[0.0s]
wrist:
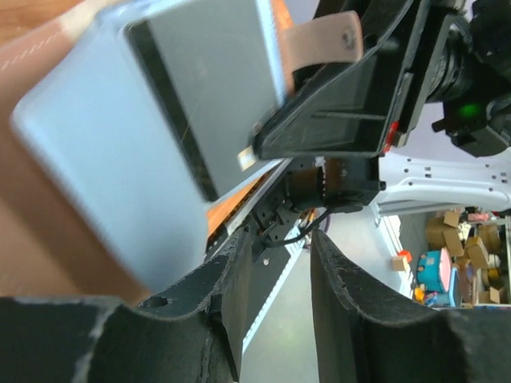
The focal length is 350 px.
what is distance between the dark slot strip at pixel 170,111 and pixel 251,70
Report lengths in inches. 1.6 in.
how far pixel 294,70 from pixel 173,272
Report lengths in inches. 4.6 in.
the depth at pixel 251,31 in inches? 5.6 in.
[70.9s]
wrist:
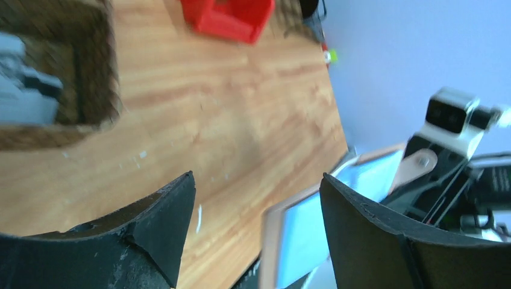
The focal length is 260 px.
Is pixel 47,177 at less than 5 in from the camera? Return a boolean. False
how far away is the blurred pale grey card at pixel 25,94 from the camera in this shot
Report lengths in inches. 8.1 in.
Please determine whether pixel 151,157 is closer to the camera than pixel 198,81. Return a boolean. True
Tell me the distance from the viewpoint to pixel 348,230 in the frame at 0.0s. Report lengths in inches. 27.3 in.
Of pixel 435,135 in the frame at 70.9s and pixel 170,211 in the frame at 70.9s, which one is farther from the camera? Pixel 435,135 in the frame at 70.9s.
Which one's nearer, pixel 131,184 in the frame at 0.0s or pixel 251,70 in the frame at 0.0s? Pixel 131,184 in the frame at 0.0s.
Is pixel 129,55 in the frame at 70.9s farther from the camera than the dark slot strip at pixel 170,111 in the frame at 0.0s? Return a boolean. True
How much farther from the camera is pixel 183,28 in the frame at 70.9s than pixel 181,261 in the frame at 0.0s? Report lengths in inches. 7.8 in.
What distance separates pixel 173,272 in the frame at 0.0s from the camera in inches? 5.5 in.
